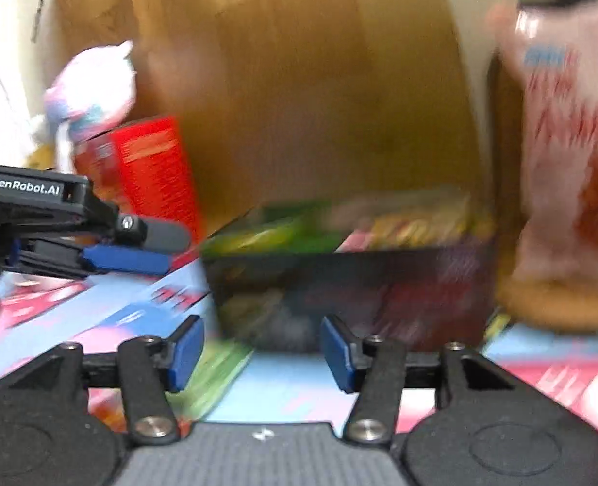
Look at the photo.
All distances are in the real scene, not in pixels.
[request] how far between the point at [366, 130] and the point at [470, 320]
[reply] Best guess: 23.0 cm.
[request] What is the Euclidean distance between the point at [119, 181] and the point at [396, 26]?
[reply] Estimated: 34.6 cm.
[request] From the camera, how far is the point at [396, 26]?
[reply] It's about 29.2 cm away.
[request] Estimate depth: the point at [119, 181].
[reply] Roughly 38.3 cm from the viewpoint.
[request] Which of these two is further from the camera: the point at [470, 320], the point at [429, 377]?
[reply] The point at [470, 320] is further.
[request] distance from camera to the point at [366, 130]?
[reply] 36.2 cm or so.
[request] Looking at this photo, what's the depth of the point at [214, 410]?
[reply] Depth: 20.6 cm.
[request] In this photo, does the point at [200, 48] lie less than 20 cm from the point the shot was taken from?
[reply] No
